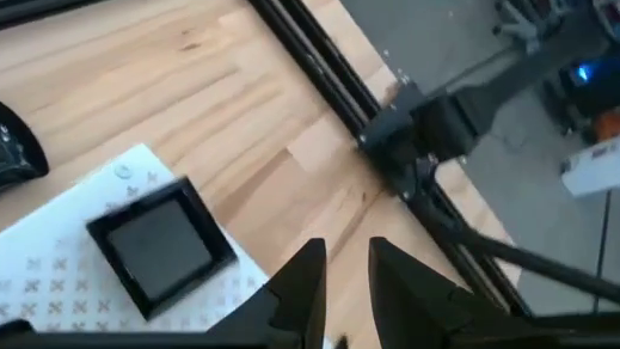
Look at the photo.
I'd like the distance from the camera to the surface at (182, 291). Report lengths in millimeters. 221
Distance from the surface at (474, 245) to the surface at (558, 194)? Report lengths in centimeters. 291.1
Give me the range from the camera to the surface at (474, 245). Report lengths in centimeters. 56.4
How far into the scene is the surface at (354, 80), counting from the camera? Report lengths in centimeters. 59.4
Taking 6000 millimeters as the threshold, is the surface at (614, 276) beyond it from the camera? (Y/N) N.
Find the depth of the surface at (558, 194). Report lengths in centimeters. 294.2
